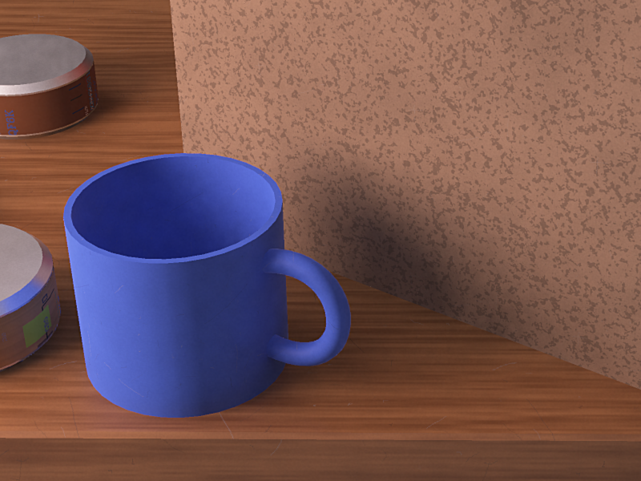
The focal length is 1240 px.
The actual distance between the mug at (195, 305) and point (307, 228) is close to 128 mm.
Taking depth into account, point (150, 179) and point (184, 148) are 82 mm apart.
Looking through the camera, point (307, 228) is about 604 mm away.
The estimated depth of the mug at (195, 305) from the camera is 488 mm.
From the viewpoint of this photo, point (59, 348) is 559 mm away.
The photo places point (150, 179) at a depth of 553 mm.
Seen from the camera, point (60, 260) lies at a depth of 621 mm.
